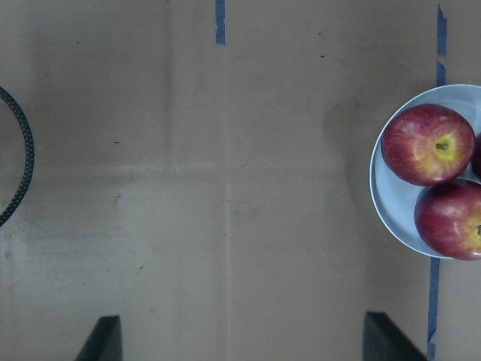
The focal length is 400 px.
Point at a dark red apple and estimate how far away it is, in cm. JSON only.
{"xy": [428, 141], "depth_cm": 36.1}
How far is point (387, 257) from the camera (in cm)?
44.5
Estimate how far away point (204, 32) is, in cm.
42.2
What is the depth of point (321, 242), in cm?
44.4
